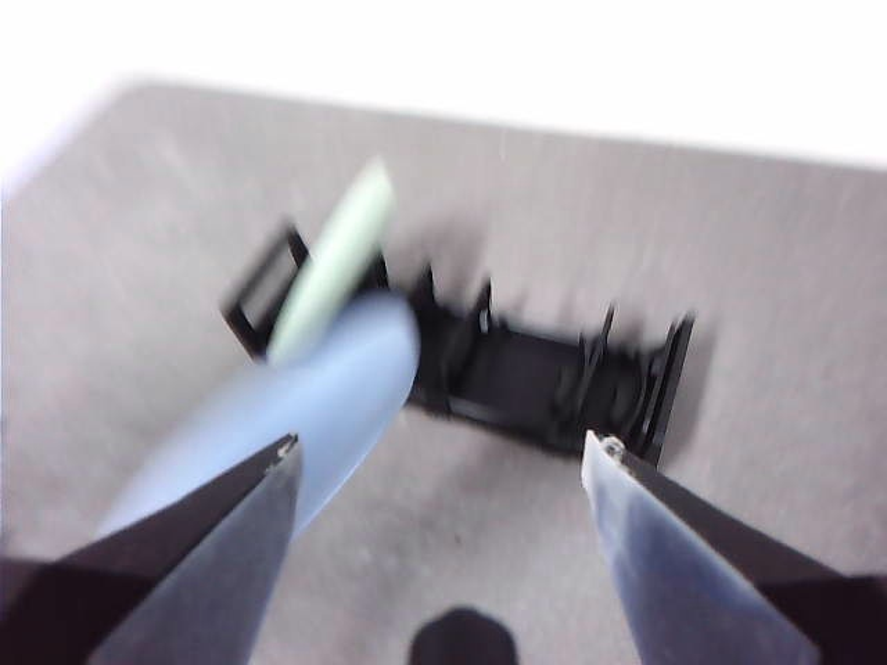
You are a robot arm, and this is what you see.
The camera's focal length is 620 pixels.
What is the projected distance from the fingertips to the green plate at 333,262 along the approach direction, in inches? Approximately 14.3 inches.
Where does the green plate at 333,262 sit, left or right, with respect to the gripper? Left.
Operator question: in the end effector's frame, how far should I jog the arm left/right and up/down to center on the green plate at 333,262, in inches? Left: 3.7 inches, then down: 2.2 inches.
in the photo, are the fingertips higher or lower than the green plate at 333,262 Lower.
